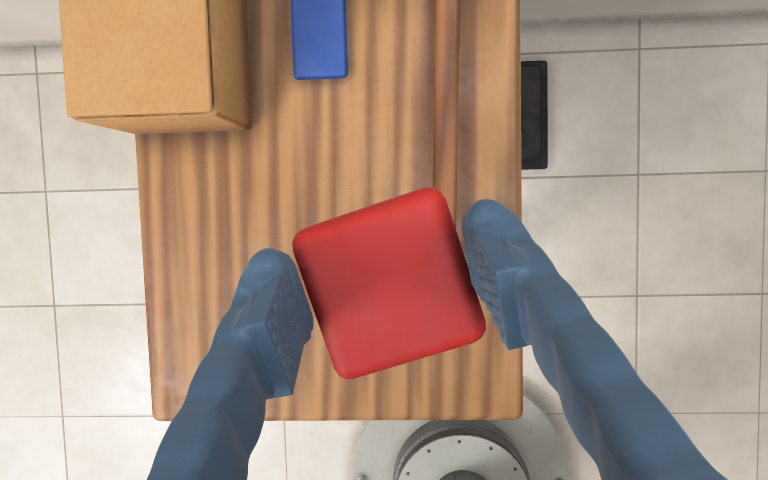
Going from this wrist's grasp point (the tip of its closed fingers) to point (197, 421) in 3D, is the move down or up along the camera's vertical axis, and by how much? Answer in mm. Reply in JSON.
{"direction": "down", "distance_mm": 27}

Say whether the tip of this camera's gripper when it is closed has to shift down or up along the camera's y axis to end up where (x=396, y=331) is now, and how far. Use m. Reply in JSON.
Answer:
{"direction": "down", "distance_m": 0.020}

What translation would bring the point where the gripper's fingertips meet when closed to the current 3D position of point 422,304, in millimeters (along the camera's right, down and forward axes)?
(12, 11, 1)

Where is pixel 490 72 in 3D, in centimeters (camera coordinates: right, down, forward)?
(11.6, -18.3, 58.8)

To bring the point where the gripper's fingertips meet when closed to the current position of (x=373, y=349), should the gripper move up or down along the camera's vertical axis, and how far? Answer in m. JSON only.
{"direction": "down", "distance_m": 0.026}

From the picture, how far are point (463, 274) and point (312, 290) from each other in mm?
50

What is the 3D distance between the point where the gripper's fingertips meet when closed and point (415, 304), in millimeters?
15

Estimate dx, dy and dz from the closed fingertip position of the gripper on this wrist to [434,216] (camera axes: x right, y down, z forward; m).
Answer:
(0.016, -0.018, -0.002)

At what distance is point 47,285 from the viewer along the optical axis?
141.7 cm

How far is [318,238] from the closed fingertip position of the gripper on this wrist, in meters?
0.024

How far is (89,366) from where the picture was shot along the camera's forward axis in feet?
4.688

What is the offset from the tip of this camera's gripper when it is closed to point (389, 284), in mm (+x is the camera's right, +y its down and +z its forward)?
(2, 4, 1)

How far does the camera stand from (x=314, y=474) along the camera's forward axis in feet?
4.660

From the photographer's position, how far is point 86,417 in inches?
56.72

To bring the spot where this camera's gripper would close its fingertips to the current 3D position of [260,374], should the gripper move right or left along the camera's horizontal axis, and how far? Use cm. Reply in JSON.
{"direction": "left", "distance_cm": 3.3}

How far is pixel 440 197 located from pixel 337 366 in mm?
67

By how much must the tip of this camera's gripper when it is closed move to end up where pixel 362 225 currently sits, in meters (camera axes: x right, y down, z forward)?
(-0.007, -0.015, 0.000)

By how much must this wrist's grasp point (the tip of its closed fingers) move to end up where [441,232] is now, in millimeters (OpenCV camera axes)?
(18, -13, -2)

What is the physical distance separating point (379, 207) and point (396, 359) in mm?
51

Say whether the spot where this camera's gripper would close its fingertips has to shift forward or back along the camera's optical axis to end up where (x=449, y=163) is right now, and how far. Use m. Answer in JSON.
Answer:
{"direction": "forward", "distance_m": 0.403}
